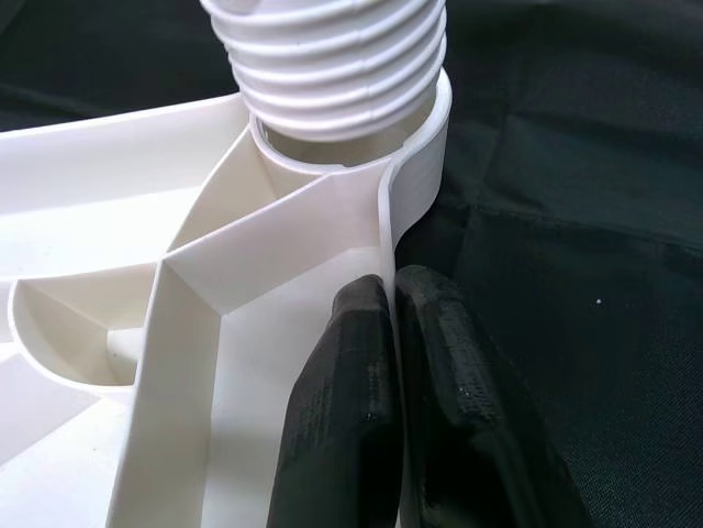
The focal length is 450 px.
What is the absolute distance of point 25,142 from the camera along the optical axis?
0.483 feet

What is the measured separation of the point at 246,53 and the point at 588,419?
0.107 m

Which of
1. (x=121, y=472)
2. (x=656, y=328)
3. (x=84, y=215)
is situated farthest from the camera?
(x=84, y=215)

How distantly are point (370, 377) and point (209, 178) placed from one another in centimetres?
9.0

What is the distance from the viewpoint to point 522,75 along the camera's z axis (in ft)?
0.520

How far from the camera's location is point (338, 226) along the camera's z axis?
0.121 metres

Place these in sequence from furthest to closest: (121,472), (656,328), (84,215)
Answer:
1. (84,215)
2. (656,328)
3. (121,472)

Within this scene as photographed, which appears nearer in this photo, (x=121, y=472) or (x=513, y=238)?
(x=121, y=472)

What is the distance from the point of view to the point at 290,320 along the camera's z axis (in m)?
0.132

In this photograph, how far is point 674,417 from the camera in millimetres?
100

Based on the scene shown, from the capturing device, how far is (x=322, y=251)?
5.13 inches

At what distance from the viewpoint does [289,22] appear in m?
0.075

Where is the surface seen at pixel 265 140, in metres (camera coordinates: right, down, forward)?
(-0.024, -0.032, 0.118)

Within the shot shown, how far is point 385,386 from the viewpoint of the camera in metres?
0.062

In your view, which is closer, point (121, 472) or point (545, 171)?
point (121, 472)

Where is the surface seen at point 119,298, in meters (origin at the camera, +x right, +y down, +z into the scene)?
(-0.070, 0.010, 0.131)

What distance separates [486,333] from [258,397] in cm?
7.6

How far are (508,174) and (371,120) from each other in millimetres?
65

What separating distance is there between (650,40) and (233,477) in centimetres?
19.2

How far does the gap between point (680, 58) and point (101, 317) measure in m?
0.206

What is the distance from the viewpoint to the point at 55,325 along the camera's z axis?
0.417ft

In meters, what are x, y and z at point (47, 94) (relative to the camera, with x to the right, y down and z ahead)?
(-0.141, -0.077, 0.204)
